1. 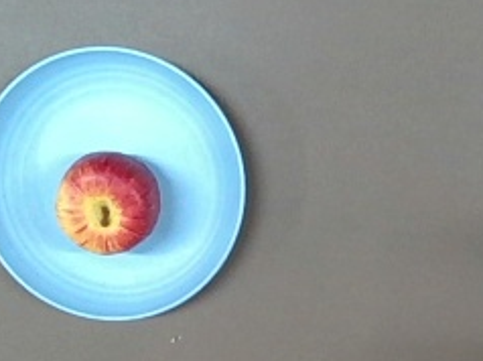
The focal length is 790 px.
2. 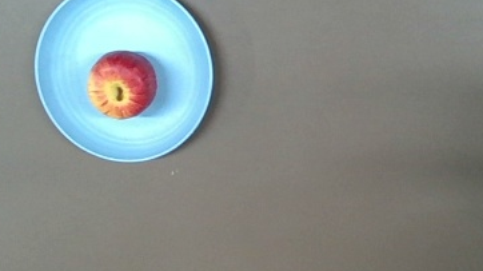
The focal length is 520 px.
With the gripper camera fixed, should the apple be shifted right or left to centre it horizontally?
right
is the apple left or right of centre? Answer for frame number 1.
left
